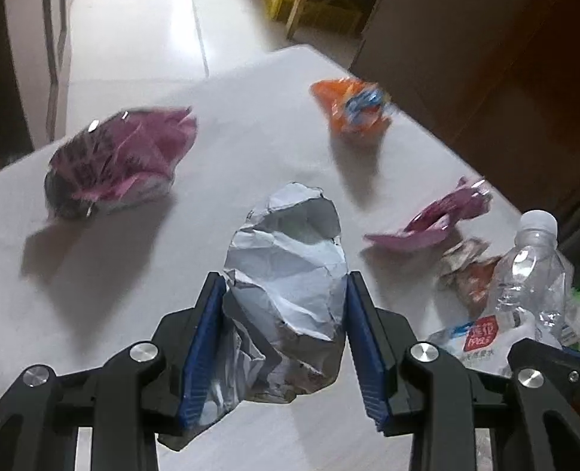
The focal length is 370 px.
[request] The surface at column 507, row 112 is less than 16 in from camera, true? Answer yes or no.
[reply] no
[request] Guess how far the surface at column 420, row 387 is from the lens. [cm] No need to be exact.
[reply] Depth: 7 cm.
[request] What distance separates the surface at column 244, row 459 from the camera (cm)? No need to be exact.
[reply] Roughly 22 cm from the viewpoint.
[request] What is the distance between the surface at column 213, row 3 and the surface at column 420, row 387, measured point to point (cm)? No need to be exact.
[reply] Roughly 187 cm.
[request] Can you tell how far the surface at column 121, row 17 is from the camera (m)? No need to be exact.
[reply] It's about 1.26 m away.
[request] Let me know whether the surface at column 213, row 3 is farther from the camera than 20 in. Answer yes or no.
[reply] yes
